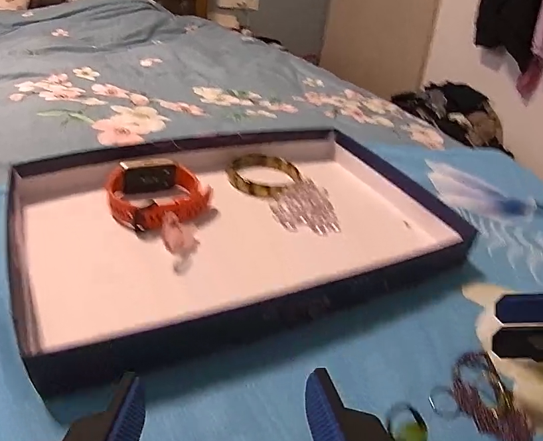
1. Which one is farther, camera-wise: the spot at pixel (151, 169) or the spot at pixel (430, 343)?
the spot at pixel (151, 169)
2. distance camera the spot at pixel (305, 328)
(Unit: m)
about 0.213 meters
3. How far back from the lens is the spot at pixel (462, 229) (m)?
about 0.291 meters
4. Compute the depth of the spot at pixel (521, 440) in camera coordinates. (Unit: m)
about 0.166 meters
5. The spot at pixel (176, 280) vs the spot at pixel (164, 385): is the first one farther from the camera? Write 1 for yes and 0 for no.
1
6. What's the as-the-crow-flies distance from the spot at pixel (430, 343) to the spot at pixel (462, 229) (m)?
about 0.111 meters
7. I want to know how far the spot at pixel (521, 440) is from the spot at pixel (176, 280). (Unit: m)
about 0.216 meters
